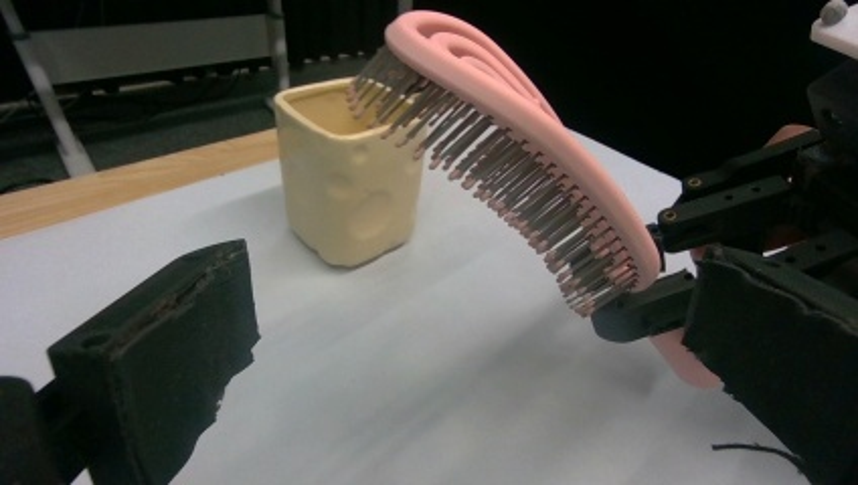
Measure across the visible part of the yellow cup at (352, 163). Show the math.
Real size ≈ 13.5 cm
Opposite edges: (343, 78), (363, 261)
Size in pixels = √((363 - 343)² + (261 - 78)²) = 184 px
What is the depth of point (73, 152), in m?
1.391
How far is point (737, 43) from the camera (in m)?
0.781
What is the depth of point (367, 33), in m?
2.364
